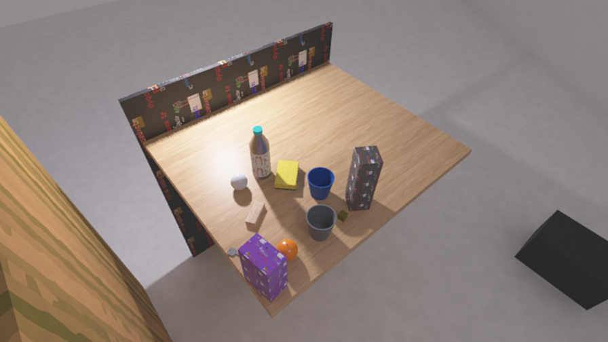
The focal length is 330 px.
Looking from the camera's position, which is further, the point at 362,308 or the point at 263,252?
the point at 362,308

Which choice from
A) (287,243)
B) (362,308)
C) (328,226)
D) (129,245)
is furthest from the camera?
(129,245)

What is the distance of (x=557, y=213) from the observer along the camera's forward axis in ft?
6.183

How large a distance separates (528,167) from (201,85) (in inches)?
94.64

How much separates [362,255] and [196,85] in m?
1.314

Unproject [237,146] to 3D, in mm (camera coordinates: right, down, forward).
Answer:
(-247, -90, 1228)

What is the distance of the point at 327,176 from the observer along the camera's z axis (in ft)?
3.514

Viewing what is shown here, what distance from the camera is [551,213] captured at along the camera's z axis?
2180mm

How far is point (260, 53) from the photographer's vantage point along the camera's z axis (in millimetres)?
1345

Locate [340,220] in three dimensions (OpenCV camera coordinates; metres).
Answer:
(0.113, 0.153, 1.022)

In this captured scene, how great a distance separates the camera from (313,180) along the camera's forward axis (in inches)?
42.61

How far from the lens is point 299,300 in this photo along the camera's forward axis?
69.05 inches

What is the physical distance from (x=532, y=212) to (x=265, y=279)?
2141 millimetres

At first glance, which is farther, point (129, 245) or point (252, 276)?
point (129, 245)

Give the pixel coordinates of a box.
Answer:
(363, 177)

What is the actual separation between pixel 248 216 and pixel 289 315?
0.928 meters

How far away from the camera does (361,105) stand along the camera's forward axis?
1417 millimetres

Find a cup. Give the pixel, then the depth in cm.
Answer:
[321, 180], 109.3 cm

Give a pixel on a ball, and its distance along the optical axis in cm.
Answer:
[239,181], 105.2 cm

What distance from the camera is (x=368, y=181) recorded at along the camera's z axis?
3.095 ft
